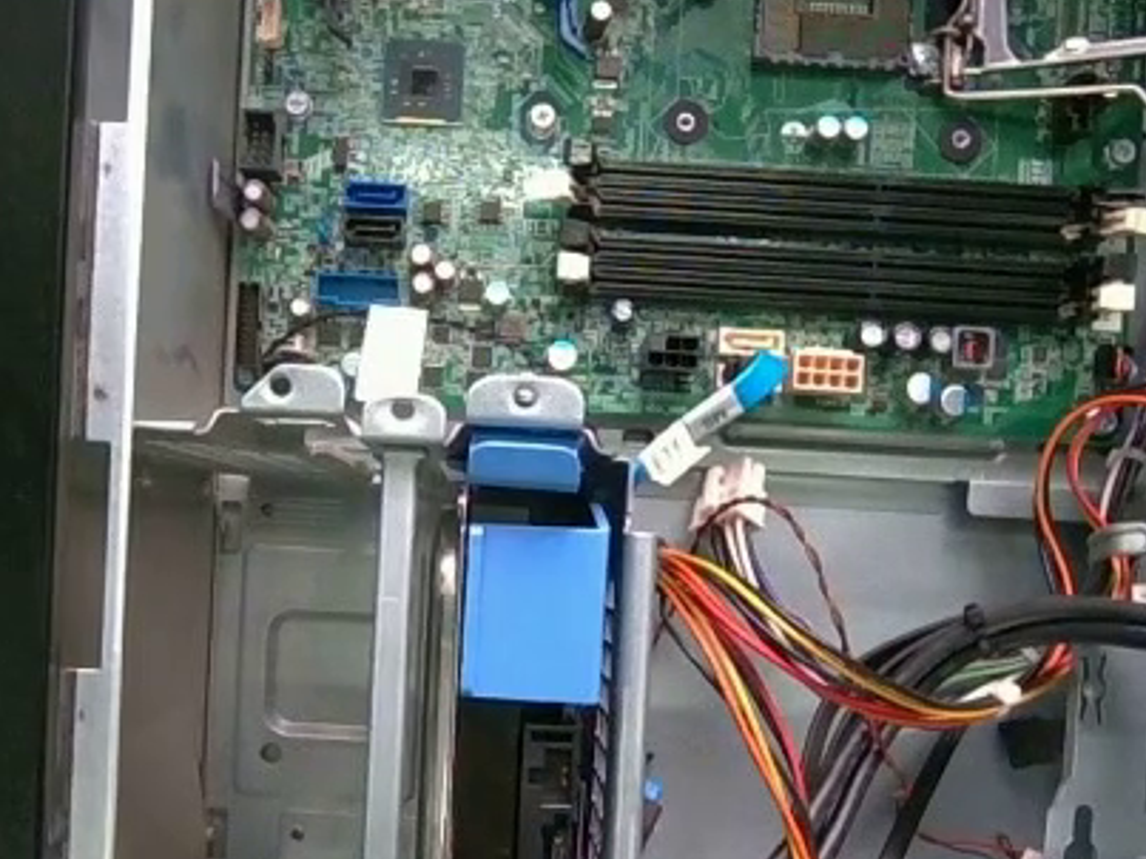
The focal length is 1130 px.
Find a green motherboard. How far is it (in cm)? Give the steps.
Pixel: (686, 38)
Edge pixels: (243, 127), (1138, 159)
Apparent size = √((1138 - 243)² + (159 - 127)²) = 896 px
Real size ≈ 24.1 cm
Distance from the camera = focal length × real size / apparent size = 1130 × 24.1 / 896 = 30.4 cm
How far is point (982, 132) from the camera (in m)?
0.303
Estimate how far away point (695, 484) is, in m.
0.317
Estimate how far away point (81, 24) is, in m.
0.152
